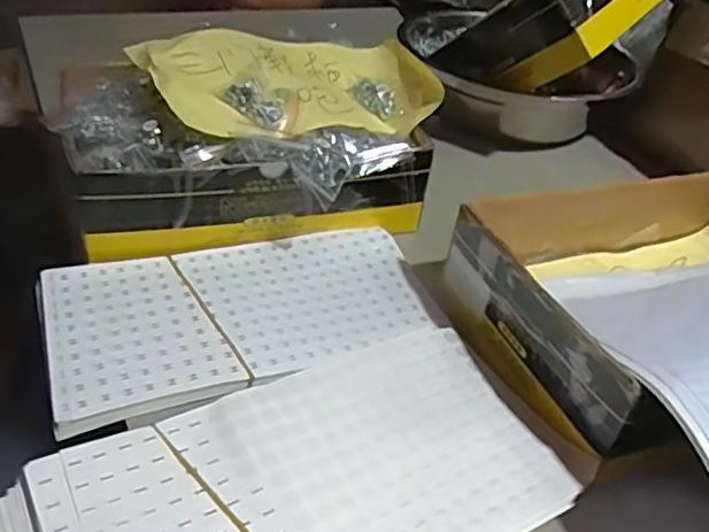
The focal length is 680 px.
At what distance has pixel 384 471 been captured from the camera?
330 mm

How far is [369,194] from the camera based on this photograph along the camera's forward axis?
49.2 centimetres

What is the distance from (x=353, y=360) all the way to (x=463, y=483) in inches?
3.73

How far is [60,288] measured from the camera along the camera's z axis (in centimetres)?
42.4

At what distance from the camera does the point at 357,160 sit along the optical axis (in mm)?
452

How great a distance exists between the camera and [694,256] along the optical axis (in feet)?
1.728

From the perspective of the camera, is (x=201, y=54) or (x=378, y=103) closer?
(x=201, y=54)

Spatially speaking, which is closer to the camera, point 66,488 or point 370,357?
point 66,488

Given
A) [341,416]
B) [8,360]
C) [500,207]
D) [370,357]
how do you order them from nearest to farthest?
[341,416], [370,357], [500,207], [8,360]

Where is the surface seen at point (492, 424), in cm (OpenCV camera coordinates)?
(7.4, 8.5, 36.4)

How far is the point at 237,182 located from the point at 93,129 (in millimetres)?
105

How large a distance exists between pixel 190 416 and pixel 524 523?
0.556 ft

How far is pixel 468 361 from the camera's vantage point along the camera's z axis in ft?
1.320

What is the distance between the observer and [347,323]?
42.9cm

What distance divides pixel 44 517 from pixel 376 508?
0.481 feet

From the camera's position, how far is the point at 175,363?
380 millimetres

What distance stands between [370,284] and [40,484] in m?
0.238

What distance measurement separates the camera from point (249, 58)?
48.1 cm

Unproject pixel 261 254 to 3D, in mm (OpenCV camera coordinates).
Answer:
(-66, -8, 473)

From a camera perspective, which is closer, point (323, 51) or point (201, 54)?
point (201, 54)

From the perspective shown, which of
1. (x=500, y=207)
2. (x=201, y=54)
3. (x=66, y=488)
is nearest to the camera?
(x=66, y=488)

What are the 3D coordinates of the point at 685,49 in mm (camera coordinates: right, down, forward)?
(303, -198, 635)

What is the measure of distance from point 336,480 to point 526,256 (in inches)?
9.22
